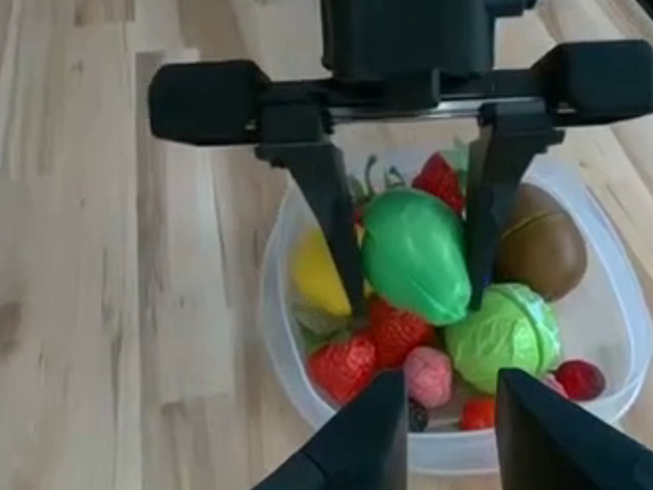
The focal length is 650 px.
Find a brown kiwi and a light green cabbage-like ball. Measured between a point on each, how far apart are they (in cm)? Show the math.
Brown kiwi: pixel (544, 243), depth: about 30.8 cm
Light green cabbage-like ball: pixel (507, 332), depth: about 28.9 cm
Difference across the image: about 4.6 cm
Depth difference = 30.8 - 28.9 = 1.9 cm
Total distance = sqrt(difference across the image^2 + depth difference^2) = sqrt(4.6^2 + 1.9^2) = 5.0 cm
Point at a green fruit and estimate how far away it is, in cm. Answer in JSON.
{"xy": [417, 256], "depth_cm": 26.9}
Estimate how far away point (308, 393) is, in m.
0.295
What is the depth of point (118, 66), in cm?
44.7
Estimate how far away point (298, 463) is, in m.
0.072
